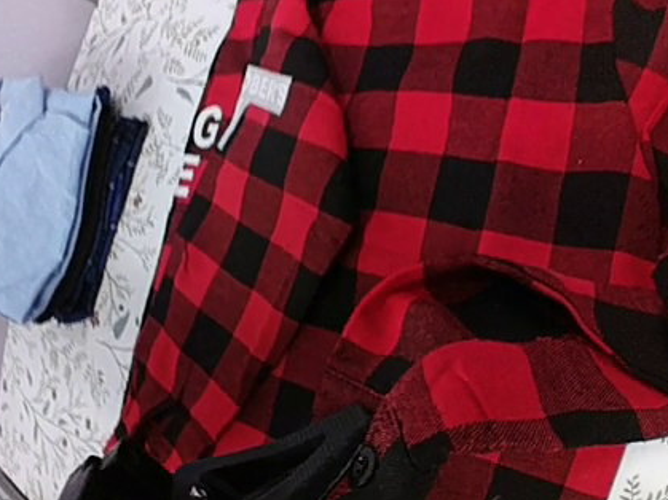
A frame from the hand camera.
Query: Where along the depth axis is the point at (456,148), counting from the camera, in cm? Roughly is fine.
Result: The camera is 31 cm from the point at (456,148).
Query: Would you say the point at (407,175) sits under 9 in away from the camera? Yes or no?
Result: No
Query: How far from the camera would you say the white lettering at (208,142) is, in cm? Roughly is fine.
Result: It's about 44 cm away.
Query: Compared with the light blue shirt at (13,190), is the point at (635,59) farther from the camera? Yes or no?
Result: No
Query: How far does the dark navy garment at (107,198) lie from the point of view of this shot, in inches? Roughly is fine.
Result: Maybe 20 in.
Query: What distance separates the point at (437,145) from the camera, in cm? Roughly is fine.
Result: Depth: 32 cm.
